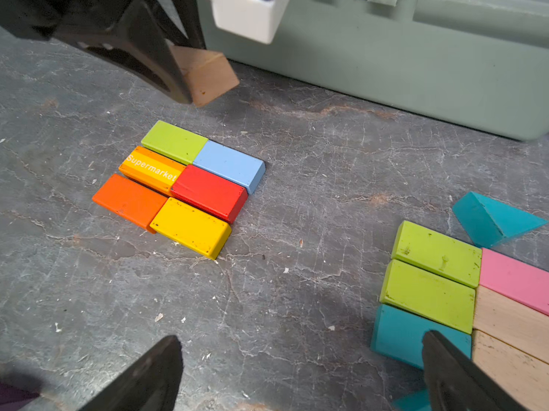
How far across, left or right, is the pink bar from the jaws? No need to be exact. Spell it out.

right by sixteen centimetres

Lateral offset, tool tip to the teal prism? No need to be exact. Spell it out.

right by seven centimetres

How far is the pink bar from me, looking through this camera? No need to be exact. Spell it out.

eighteen centimetres

